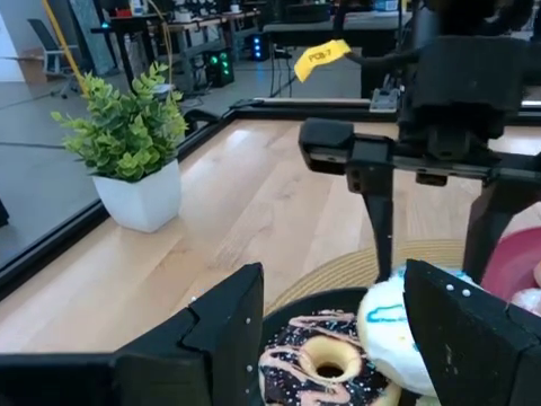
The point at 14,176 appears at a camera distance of 2.73 meters.
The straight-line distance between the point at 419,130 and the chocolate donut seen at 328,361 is 0.15 meters.
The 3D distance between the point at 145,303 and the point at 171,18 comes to 3.97 meters.
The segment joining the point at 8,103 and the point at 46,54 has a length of 0.74 meters.
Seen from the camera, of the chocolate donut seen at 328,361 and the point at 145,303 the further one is the point at 145,303.
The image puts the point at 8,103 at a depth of 4.61 meters.
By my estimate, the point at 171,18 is 3.70 meters from the camera.
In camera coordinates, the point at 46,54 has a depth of 4.65 meters.
